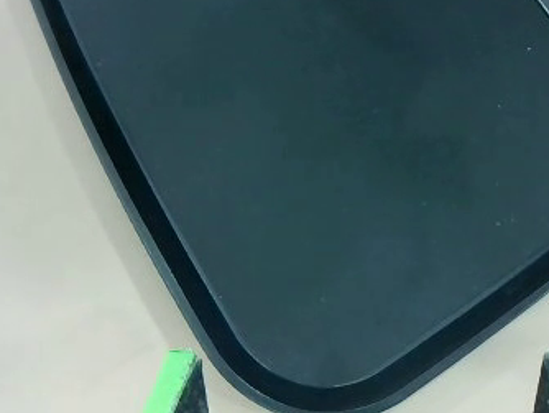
Taking depth into account, the point at 137,196 and the point at 64,372 are 8.3 centimeters apart.
When the point at 64,372 and the point at 224,46 are compared by distance to the camera, the closer is the point at 64,372.
From where the picture was taken, the point at 253,267 is about 25.3 centimeters away.
The distance between the camera and the point at 129,390 comes out to 23.9 centimeters.
Relative to the camera, the point at 137,196 sits at a depth of 25.4 centimeters.
The distance between the lens and the point at 209,308 is 24.6 centimeters.
The point at 370,267 appears at a camera distance of 25.7 centimeters.
